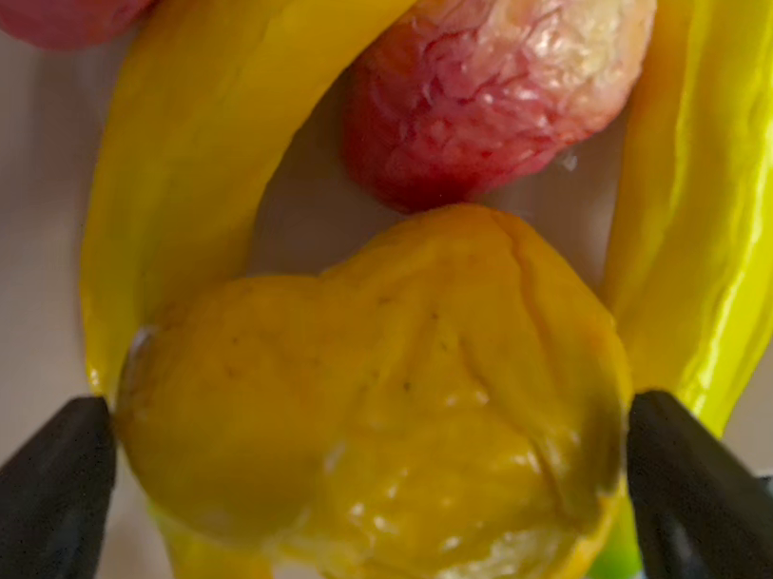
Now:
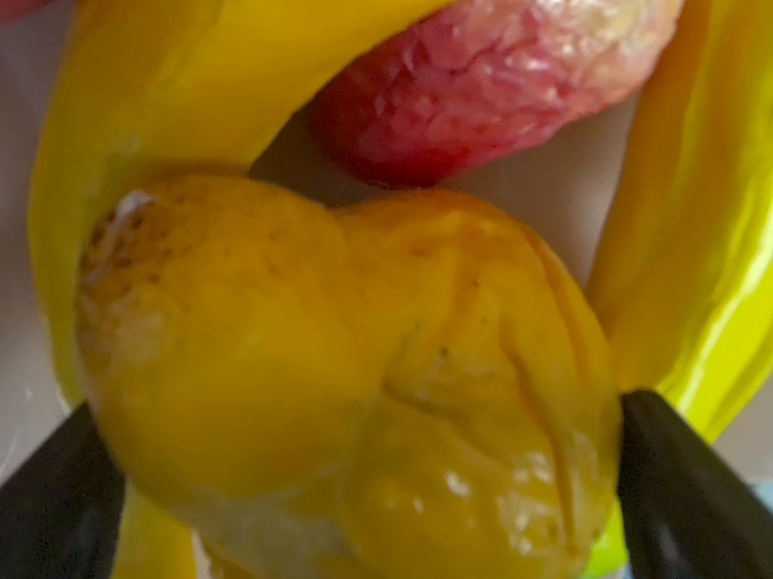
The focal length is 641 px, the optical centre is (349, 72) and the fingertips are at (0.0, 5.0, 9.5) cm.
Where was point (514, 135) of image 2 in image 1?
[515, 161]
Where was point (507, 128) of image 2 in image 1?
[508, 154]
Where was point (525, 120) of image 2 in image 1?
[523, 146]
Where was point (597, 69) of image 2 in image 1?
[578, 99]
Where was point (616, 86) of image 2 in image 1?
[594, 114]
